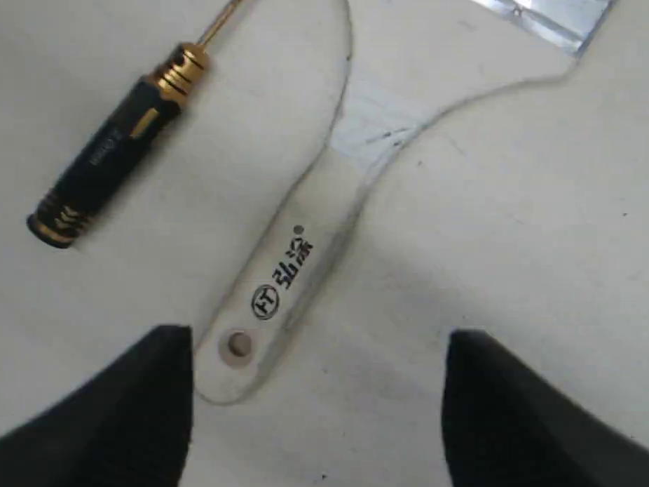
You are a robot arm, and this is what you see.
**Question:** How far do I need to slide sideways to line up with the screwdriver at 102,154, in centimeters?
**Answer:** Should be 7.6 cm left.

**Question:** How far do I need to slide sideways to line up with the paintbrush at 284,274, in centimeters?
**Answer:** Should be 1.1 cm left.

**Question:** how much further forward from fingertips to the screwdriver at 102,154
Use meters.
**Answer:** Looks like 0.116 m.

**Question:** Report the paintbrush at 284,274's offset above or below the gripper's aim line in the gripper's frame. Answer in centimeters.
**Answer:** Move the gripper 2.5 cm down.

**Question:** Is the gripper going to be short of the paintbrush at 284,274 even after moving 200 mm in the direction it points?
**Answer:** No.

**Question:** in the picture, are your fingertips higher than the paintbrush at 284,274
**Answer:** No.

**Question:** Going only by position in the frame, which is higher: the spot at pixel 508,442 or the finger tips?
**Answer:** In the frame, the finger tips appear higher than the spot at pixel 508,442.

